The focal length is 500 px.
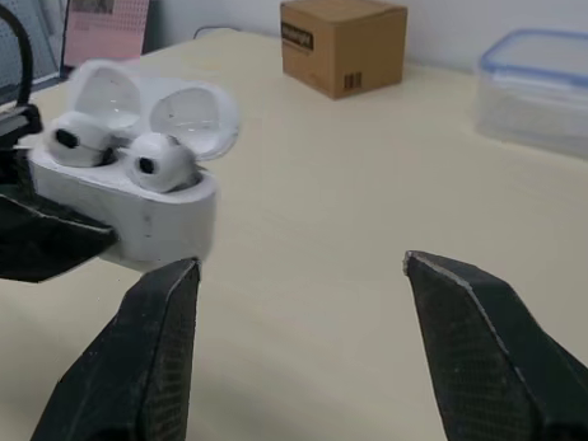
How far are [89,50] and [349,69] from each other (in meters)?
0.811

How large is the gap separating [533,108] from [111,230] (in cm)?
44.5

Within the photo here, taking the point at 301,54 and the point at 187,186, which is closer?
the point at 187,186

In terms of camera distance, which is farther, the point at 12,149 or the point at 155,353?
the point at 12,149

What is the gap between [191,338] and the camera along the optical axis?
91 millimetres

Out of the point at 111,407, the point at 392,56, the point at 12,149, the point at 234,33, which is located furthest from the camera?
the point at 234,33

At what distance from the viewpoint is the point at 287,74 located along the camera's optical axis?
0.707 meters

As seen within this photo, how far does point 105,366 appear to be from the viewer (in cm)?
6.4

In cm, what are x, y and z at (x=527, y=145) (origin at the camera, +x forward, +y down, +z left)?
(49.7, -7.3, -22.6)

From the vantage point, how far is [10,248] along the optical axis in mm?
135

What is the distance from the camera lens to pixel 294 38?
65.9cm

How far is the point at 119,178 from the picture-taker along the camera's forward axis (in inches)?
5.18

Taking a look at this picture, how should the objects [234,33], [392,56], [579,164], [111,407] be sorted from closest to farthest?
[111,407] < [579,164] < [392,56] < [234,33]

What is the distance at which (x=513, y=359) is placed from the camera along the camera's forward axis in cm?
6.5

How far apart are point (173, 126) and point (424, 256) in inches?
3.08

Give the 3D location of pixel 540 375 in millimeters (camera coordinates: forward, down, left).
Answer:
(63, 19, -30)

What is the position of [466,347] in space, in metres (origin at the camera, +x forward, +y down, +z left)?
(0.077, 0.019, -0.026)

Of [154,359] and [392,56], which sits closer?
[154,359]

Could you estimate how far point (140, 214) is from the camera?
13.0cm

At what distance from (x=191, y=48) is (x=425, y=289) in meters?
0.827

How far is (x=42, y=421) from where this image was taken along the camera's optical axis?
0.059 m

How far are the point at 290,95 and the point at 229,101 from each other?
1.705 ft
